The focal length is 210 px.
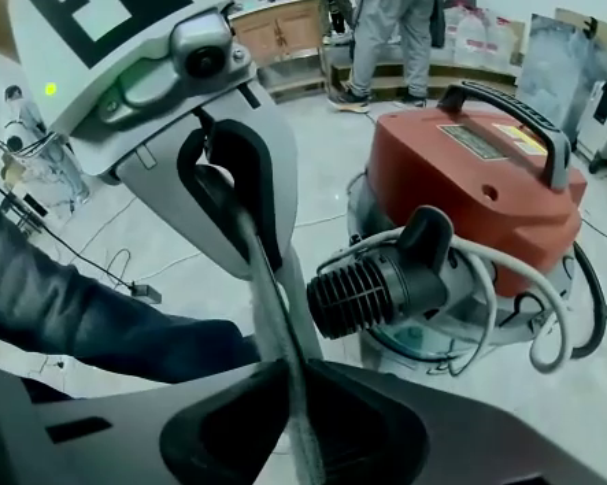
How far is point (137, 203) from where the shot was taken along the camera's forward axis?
113.3 cm

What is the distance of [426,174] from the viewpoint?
12.6 cm

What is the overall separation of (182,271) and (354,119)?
1227 mm

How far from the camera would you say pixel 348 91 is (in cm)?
117.4

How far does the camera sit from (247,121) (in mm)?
106

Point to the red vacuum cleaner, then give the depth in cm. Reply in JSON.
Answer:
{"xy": [478, 189], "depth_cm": 10.5}

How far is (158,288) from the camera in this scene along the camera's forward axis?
69.7cm

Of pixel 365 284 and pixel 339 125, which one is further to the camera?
pixel 339 125

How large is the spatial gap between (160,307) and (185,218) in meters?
0.758

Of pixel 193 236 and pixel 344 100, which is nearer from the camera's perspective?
pixel 193 236

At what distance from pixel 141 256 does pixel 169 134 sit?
1022 millimetres

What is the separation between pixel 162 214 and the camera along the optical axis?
94 millimetres

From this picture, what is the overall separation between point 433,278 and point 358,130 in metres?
1.158

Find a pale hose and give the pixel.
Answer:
(563, 334)

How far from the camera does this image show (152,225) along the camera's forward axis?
942mm

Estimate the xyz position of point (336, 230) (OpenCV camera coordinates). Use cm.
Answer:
(11.0, -4.0, 68.9)

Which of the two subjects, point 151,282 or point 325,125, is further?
point 325,125

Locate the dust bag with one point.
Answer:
(274,318)

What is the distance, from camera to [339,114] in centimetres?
123.2

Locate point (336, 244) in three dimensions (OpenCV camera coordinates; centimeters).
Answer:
(10.6, 0.6, 65.8)
